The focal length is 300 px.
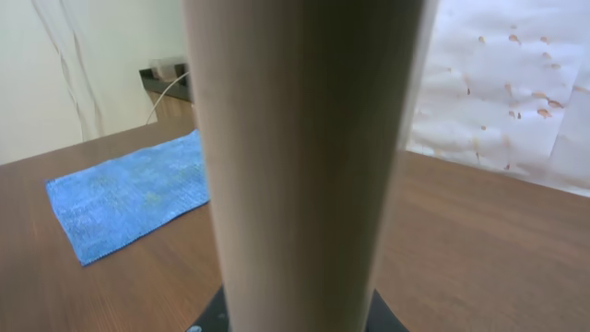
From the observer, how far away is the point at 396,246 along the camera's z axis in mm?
324

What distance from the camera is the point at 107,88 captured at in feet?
4.327

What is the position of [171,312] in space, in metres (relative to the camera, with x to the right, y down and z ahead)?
(-0.110, 0.131, 0.273)

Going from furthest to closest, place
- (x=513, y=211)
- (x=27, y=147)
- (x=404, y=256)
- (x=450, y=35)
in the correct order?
(x=27, y=147) → (x=450, y=35) → (x=513, y=211) → (x=404, y=256)

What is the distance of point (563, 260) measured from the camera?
28.8cm

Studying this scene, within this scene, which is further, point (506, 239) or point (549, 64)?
point (549, 64)

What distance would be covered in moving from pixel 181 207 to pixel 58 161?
15.43 inches

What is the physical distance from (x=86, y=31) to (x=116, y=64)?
15.5 cm

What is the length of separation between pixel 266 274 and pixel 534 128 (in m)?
0.465

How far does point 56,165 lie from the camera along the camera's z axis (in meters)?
0.609

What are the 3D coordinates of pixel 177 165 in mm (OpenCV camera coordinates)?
(-210, -5, 548)

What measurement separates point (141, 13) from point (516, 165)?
4.958 ft

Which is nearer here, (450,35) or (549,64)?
(549,64)

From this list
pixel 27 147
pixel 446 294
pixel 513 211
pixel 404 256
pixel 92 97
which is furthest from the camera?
pixel 92 97

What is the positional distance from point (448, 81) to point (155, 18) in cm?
139.2

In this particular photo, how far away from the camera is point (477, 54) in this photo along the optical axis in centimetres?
40.9

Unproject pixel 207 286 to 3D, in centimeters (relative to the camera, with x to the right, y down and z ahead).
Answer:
(-8.4, 11.7, 29.7)

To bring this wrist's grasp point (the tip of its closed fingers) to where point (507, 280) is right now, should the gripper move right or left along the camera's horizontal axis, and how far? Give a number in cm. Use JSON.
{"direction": "right", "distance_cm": 19.5}

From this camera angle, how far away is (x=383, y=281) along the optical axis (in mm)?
284

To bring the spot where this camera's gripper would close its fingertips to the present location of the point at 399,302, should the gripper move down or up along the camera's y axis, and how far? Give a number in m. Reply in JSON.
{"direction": "down", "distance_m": 0.088}

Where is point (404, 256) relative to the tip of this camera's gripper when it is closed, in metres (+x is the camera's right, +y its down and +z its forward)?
(0.114, 0.061, 0.211)

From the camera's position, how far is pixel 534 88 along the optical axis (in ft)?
1.233

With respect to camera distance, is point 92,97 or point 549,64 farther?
point 92,97

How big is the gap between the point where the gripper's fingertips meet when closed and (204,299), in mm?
223

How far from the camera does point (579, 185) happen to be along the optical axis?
0.374 metres

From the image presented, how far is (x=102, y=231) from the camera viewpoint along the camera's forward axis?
1.277 ft

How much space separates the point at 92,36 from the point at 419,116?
1.343m
